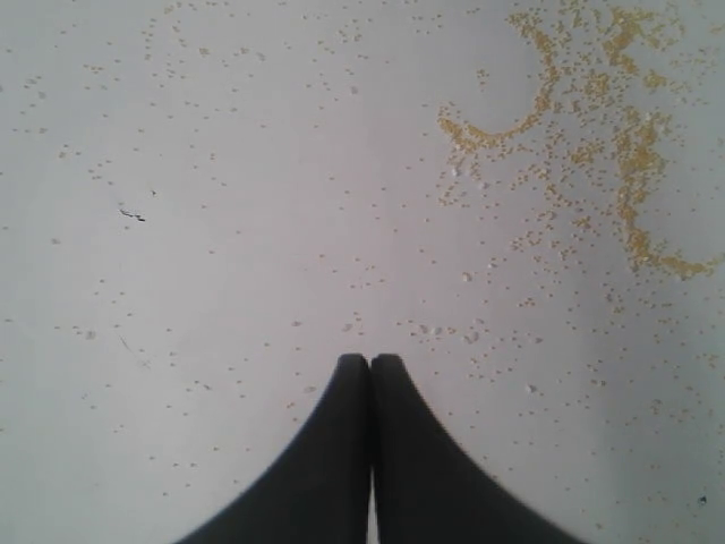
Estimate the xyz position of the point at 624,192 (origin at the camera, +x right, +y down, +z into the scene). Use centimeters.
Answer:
(15.2, -3.2, 32.3)

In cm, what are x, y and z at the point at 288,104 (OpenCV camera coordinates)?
(-4.1, -8.0, 31.3)

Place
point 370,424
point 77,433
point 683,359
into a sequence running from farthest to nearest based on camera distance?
1. point 683,359
2. point 77,433
3. point 370,424

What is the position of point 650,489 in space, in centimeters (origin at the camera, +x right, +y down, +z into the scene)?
(16.8, 14.0, 32.6)

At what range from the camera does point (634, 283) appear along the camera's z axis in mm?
324

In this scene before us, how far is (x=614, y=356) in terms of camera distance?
0.324 m

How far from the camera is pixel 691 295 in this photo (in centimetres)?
32.6

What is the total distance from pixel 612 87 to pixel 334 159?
16.5cm

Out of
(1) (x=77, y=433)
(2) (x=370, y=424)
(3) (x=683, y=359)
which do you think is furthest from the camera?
(3) (x=683, y=359)

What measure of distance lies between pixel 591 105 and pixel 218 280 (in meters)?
0.235

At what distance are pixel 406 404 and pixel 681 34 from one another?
1.080ft

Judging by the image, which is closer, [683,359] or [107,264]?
[107,264]

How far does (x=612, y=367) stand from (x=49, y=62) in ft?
1.170

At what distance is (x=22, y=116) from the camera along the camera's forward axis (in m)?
0.304

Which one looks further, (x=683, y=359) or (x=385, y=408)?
(x=683, y=359)

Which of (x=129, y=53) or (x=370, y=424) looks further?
(x=129, y=53)

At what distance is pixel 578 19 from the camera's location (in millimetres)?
323

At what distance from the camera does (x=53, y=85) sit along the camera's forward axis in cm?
30.5

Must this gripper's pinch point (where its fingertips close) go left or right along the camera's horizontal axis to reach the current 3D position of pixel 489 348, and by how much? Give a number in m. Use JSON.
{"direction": "right", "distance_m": 0.072}

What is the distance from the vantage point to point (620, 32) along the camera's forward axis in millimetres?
324

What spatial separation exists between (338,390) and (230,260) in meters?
0.224

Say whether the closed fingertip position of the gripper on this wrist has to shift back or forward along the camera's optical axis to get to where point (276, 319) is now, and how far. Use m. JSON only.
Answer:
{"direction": "forward", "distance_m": 0.193}

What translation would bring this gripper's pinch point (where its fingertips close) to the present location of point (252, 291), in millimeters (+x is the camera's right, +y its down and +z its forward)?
(-63, -7, 192)

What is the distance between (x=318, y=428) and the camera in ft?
0.280

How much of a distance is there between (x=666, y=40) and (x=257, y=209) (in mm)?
255

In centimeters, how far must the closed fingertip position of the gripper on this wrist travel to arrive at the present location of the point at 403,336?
20.0

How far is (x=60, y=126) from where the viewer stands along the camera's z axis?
305mm
